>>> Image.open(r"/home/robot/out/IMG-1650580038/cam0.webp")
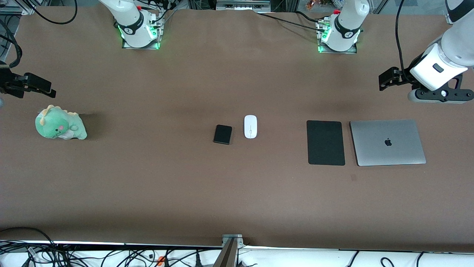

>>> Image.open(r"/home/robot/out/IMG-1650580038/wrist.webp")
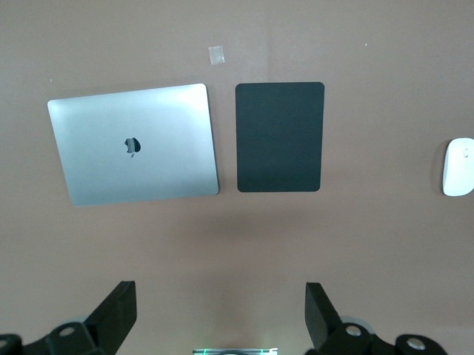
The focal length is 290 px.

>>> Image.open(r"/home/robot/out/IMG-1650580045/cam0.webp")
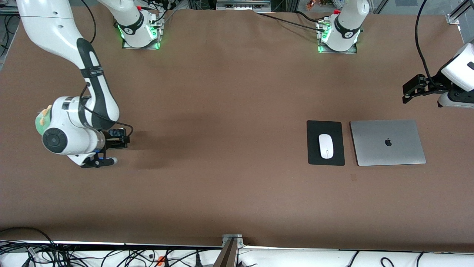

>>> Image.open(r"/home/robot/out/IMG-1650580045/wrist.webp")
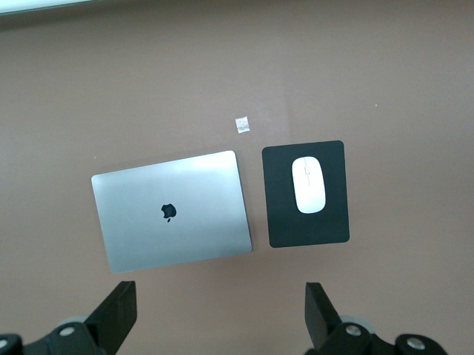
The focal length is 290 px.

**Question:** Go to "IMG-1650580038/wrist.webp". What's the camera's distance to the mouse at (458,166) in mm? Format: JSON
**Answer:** {"estimate_mm": 535}

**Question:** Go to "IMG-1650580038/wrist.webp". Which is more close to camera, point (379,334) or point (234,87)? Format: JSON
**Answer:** {"estimate": "point (234,87)"}

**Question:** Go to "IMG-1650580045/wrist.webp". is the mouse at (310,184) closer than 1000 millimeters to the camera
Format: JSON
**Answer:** {"estimate": true}

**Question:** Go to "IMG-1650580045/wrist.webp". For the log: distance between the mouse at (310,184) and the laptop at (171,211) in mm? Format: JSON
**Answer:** {"estimate_mm": 286}

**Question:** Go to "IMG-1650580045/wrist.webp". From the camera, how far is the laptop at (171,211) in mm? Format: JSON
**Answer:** {"estimate_mm": 585}

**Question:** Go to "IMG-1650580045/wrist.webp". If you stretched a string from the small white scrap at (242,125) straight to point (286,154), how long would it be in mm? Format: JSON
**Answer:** {"estimate_mm": 106}

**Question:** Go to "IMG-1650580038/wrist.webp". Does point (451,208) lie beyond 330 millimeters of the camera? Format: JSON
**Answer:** {"estimate": true}

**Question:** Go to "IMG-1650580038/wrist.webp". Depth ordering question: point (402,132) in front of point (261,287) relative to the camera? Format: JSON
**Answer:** {"estimate": true}

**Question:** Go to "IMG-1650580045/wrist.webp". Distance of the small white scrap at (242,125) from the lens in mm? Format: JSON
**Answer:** {"estimate_mm": 576}

